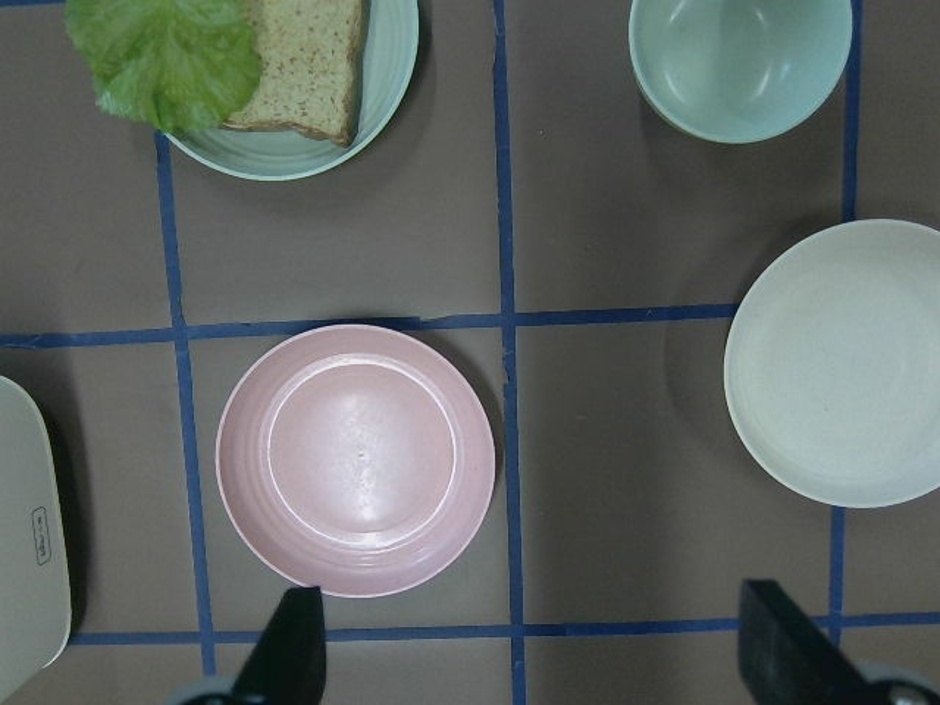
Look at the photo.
Along where the gripper points, the separation between its tips and the pink plate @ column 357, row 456 is 35 cm.
Lining my fingers up with the pink plate takes a sideways move of 10 cm left.
